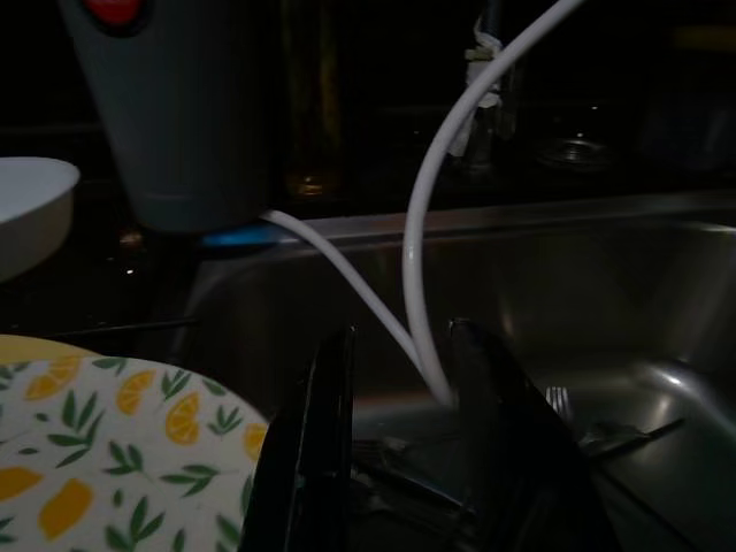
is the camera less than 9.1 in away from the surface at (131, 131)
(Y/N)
N.
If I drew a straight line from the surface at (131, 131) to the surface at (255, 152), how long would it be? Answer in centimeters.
About 8.8 cm.
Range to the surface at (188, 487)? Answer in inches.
About 6.0 in.
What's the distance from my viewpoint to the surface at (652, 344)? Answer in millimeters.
About 490 mm.
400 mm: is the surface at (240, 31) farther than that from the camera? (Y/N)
N.
